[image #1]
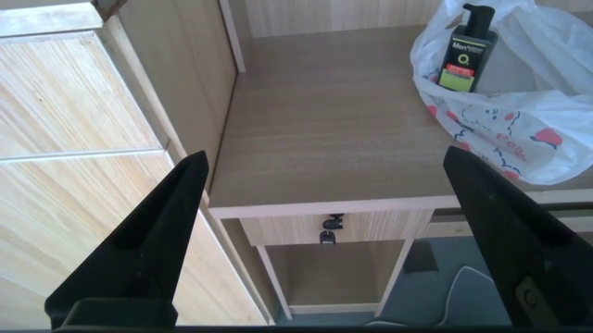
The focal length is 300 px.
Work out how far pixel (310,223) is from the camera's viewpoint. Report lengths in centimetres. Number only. 43.9
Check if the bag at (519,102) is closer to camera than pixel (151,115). No.
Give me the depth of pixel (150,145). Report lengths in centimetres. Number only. 31.8
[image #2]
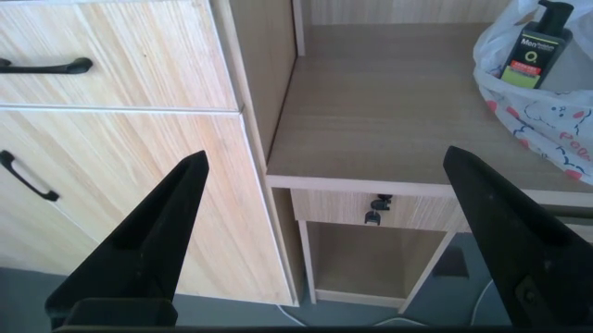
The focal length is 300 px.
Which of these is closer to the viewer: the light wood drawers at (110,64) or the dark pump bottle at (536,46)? light wood drawers
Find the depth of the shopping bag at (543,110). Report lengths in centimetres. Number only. 37.9
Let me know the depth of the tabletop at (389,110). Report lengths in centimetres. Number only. 49.2
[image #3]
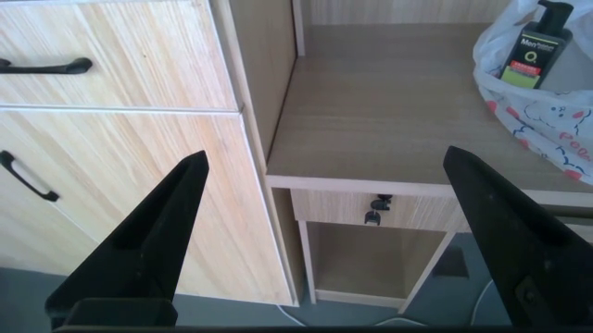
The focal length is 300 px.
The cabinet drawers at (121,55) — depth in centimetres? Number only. 30.7
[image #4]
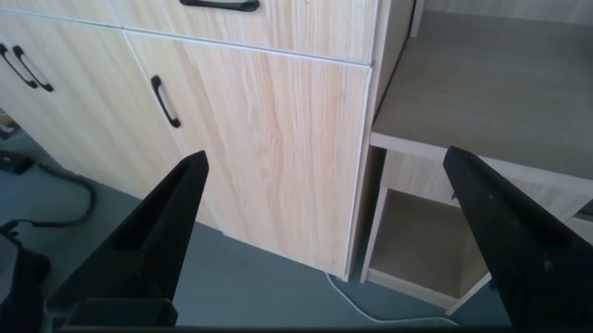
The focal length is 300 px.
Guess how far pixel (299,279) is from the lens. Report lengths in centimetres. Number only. 100.1
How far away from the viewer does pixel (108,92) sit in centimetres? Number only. 76.3
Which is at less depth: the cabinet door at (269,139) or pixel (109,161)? cabinet door at (269,139)
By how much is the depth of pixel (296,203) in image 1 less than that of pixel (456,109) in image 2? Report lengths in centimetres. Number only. 8.1
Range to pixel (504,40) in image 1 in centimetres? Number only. 48.7
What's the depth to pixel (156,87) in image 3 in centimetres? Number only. 33.3
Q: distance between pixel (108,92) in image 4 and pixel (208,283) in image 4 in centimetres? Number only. 66.1
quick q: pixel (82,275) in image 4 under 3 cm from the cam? No.
